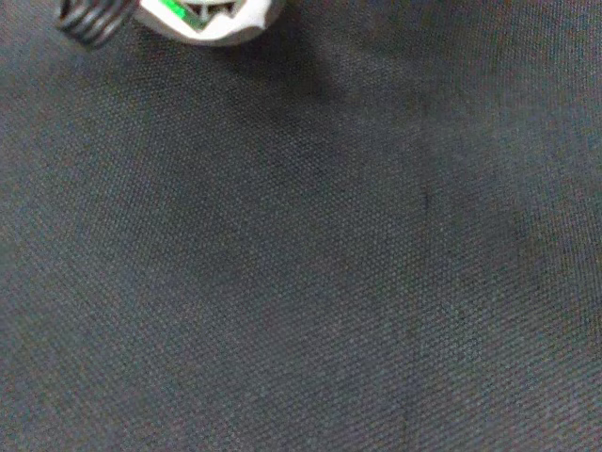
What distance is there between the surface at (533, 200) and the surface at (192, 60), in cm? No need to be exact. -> approximately 8cm
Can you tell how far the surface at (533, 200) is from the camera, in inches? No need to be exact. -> approximately 4in
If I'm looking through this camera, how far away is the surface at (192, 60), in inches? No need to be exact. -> approximately 5in
